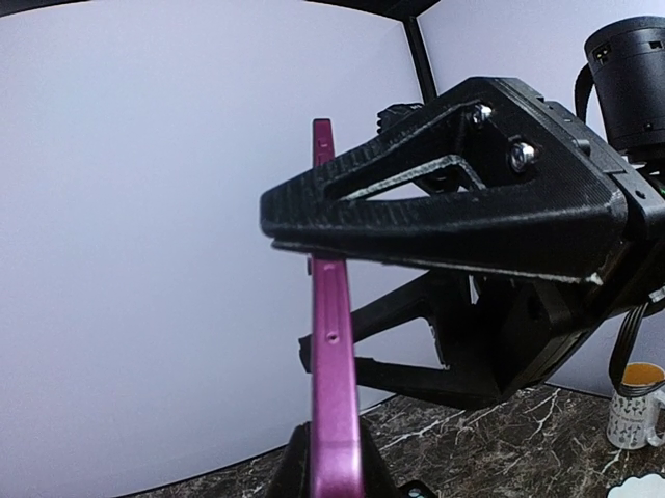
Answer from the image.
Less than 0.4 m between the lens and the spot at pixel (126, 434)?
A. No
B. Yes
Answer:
A
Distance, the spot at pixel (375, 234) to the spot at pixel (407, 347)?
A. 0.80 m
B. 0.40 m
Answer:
A
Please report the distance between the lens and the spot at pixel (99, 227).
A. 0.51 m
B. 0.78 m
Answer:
A
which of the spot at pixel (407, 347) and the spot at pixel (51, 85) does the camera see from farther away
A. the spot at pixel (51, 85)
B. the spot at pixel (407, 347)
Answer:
B
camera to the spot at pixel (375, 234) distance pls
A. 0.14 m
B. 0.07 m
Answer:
B
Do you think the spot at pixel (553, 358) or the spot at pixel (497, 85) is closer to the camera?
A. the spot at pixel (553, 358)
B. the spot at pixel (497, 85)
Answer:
B
